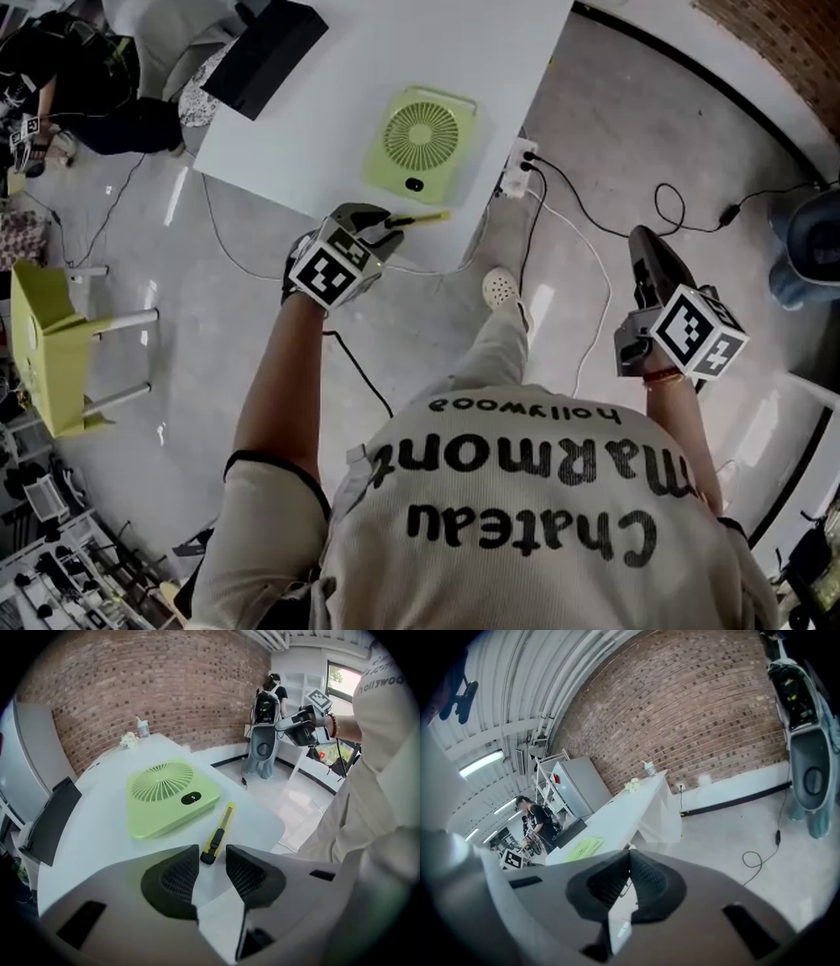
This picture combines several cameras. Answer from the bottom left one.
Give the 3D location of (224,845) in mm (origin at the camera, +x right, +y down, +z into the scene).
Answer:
(16, 64, 120)

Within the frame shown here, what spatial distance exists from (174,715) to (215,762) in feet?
3.292

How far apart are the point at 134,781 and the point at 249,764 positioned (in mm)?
1675

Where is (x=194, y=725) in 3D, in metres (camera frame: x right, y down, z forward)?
(-0.239, -0.942, 1.142)

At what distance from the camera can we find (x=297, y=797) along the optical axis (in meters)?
1.223

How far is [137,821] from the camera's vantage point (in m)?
0.106

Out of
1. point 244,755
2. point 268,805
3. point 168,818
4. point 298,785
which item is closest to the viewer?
point 168,818

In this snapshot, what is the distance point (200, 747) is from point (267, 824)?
1512 millimetres

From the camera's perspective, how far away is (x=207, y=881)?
0.089 meters

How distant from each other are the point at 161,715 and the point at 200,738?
0.614m

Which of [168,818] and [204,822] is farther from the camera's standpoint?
[204,822]

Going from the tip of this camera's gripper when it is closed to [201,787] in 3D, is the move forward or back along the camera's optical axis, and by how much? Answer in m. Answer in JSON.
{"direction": "forward", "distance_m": 0.039}

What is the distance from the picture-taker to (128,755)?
15.40 inches

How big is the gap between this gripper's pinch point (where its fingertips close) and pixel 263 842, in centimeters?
6.3

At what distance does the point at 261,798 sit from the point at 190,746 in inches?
47.42

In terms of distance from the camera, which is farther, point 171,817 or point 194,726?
point 194,726

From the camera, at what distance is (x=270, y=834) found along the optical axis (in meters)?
0.127

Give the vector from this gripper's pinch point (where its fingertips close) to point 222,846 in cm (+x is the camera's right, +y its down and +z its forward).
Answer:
(0.5, 1.1, 0.8)

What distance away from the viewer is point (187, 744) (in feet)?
4.113

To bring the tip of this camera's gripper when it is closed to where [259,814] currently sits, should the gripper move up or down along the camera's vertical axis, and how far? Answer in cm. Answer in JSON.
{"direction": "up", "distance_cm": 2.4}

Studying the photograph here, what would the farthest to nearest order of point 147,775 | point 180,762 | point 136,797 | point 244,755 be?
1. point 244,755
2. point 180,762
3. point 147,775
4. point 136,797

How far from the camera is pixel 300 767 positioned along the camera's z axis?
172.3 cm

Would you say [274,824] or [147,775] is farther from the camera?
[147,775]

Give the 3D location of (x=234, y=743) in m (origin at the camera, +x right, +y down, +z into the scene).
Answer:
(0.432, -1.016, 1.737)

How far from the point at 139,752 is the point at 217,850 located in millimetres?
538

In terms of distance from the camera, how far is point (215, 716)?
122.3 centimetres

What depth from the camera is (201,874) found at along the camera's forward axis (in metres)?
0.095
